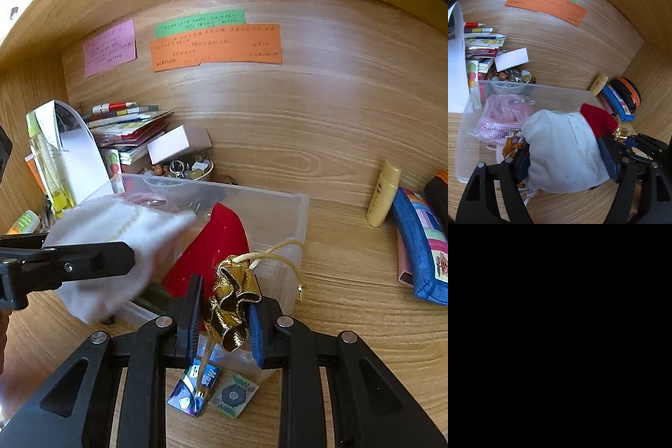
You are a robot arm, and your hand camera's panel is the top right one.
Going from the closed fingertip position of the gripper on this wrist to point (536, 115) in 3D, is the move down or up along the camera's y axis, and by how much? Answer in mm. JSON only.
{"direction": "up", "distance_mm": 30}

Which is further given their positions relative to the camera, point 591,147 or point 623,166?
point 591,147

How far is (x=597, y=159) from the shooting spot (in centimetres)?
9.4

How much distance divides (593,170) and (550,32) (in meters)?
0.302

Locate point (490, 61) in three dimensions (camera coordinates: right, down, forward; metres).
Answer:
(-0.133, -0.091, 0.150)

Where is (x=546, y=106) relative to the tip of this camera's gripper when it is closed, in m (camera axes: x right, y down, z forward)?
(-0.042, -0.047, 0.117)

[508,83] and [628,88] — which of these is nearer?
[508,83]

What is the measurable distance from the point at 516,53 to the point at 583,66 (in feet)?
0.793

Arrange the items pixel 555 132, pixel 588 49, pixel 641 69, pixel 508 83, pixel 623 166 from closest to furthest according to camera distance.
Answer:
pixel 623 166
pixel 555 132
pixel 508 83
pixel 588 49
pixel 641 69

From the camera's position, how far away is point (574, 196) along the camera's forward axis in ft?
0.473

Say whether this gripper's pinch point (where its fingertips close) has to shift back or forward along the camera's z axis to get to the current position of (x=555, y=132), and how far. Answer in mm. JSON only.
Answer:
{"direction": "back", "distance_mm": 35}

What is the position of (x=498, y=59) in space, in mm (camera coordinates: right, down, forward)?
(-128, -105, 169)

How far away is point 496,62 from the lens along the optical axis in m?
0.171

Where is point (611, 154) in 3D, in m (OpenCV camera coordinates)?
(0.044, 0.037, 0.079)

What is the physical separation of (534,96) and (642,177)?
21.6 centimetres

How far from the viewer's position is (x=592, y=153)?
0.095m

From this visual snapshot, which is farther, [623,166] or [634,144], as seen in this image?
[634,144]

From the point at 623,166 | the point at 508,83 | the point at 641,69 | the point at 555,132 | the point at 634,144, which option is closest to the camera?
the point at 623,166

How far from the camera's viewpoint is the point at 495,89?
170mm

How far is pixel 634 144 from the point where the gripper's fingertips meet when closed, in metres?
0.114

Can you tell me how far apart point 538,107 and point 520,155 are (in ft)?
0.560

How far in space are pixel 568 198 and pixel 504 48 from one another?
1.168 feet

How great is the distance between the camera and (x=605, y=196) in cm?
15.4

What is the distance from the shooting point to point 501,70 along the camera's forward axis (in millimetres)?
185

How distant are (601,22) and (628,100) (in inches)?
11.72

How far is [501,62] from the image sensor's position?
17.6 cm

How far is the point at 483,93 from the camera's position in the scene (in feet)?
0.542
